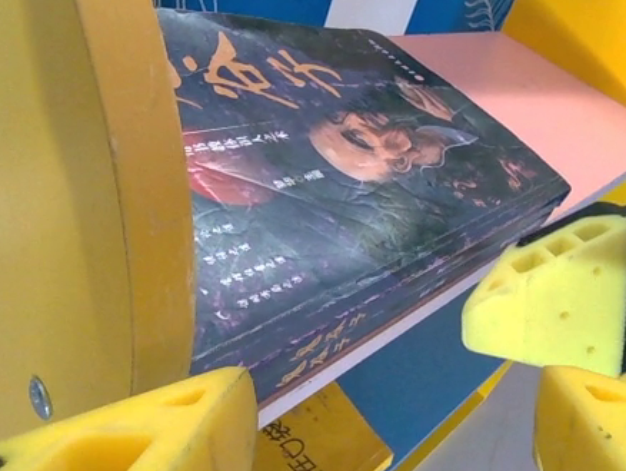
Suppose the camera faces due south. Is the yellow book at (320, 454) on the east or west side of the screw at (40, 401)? west
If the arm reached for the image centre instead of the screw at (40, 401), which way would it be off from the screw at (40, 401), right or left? right
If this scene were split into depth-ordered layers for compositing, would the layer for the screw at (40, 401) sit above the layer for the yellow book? yes
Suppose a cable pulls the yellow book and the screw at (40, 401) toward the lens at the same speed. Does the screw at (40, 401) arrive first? yes
